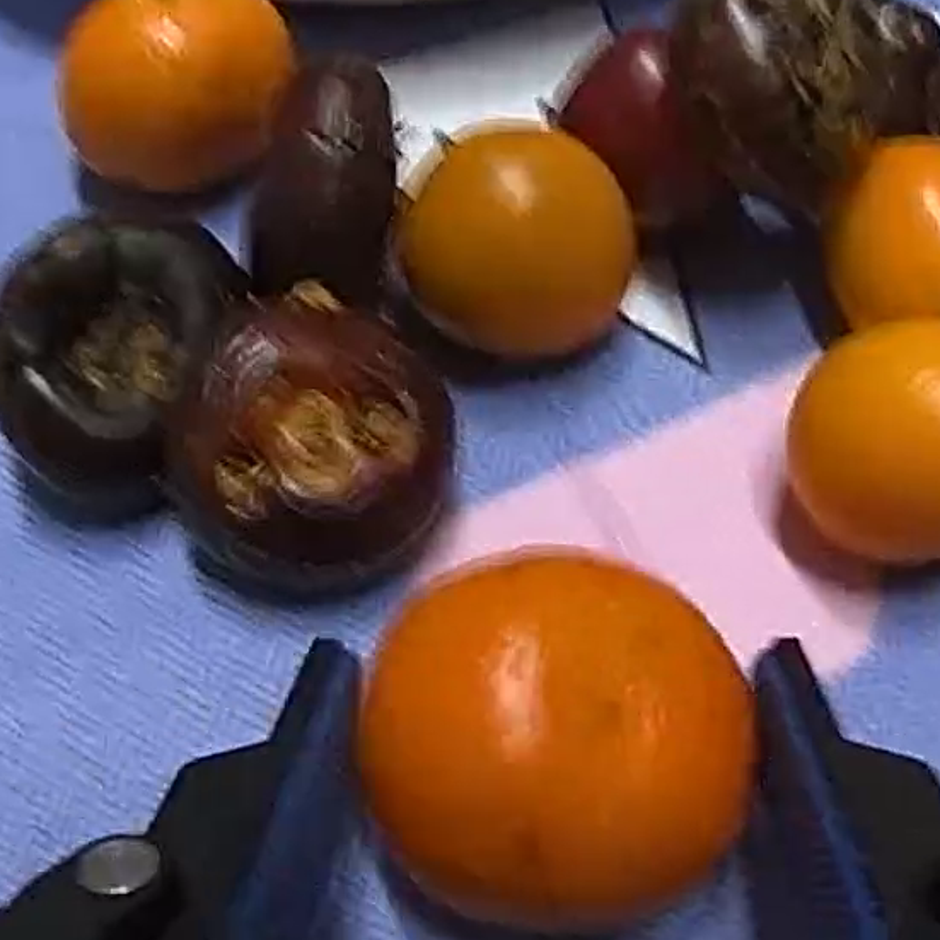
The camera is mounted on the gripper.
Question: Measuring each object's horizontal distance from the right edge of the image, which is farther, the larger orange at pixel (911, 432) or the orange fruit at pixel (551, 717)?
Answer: the orange fruit

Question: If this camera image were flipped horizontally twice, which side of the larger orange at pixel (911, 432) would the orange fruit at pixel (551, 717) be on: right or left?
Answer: left

